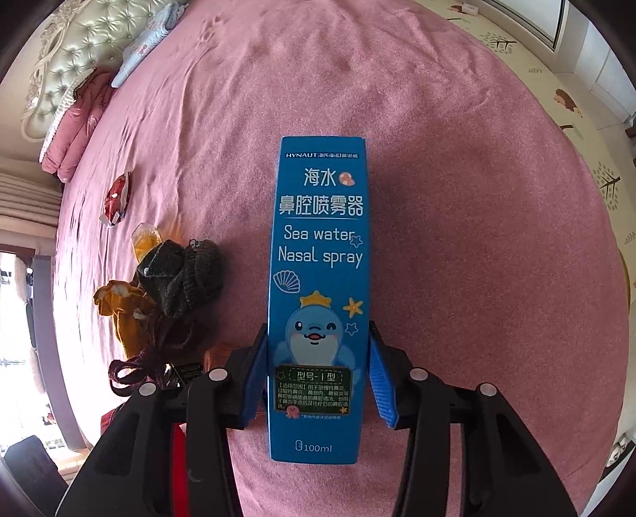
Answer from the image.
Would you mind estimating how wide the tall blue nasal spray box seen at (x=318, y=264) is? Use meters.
0.045 meters.
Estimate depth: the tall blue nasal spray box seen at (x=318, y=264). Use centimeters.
10.9 centimeters.
